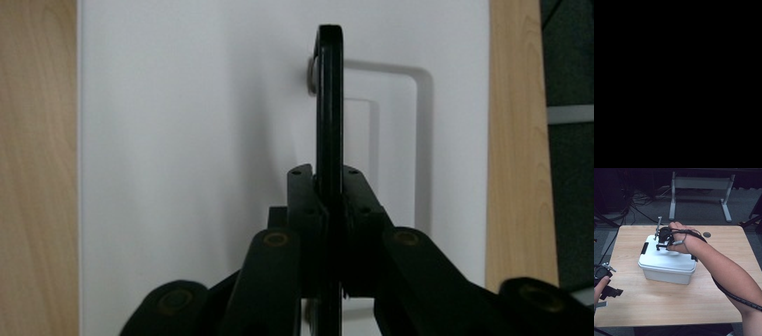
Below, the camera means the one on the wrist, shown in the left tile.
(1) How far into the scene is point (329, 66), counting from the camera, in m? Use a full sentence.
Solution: From where the picture was taken, point (329, 66) is about 0.083 metres away.
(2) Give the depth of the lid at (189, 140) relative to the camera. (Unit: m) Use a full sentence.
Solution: The distance between the lens and the lid at (189, 140) is 0.252 metres.
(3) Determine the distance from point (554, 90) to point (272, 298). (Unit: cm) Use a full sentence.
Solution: Between point (554, 90) and point (272, 298), the distance is 156.0 centimetres.
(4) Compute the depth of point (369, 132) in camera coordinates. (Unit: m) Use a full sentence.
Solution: The range from the camera to point (369, 132) is 0.291 metres.
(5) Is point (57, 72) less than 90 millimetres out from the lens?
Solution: no
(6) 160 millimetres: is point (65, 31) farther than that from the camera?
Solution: yes
